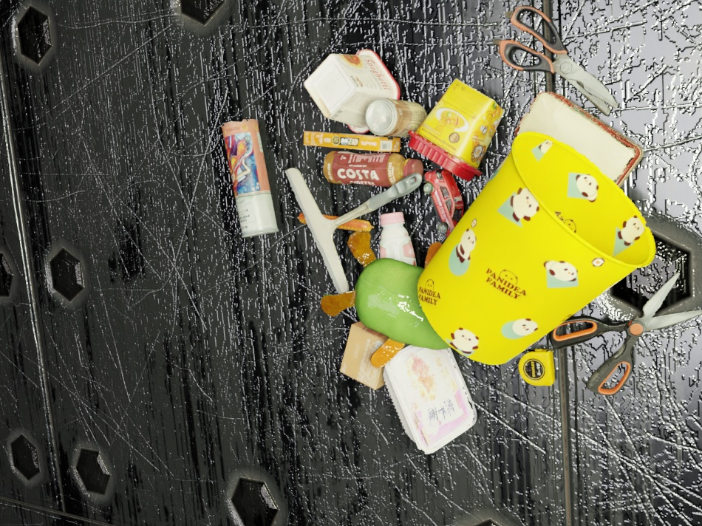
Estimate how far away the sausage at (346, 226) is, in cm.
123.6
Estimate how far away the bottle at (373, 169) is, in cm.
116.1
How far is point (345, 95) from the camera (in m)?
1.064
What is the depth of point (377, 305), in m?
1.040
